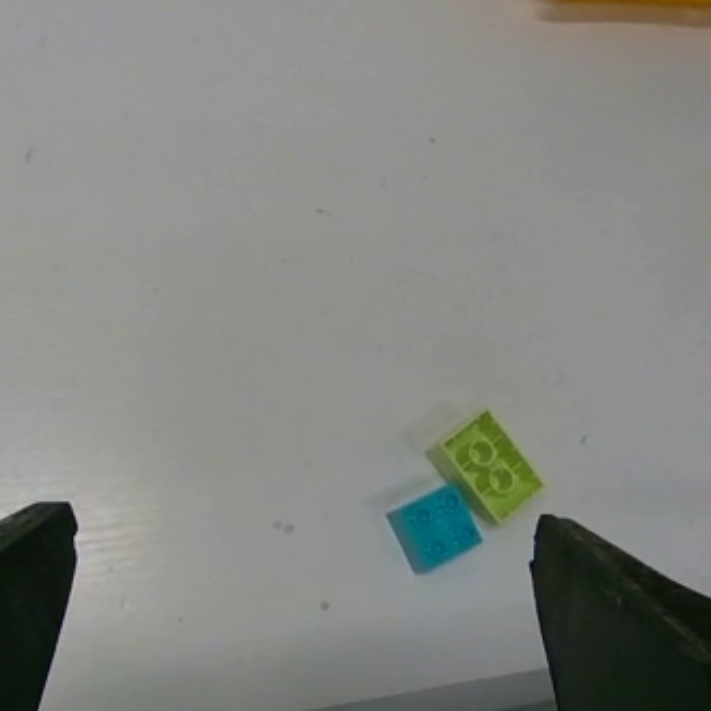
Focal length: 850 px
For alignment with the blue brick near (435, 530), is a rightward move of the end effector required? Return a boolean.

true

The blue brick near (435, 530): how far in front of the fingers, along the direction the hand points?

5.2 inches

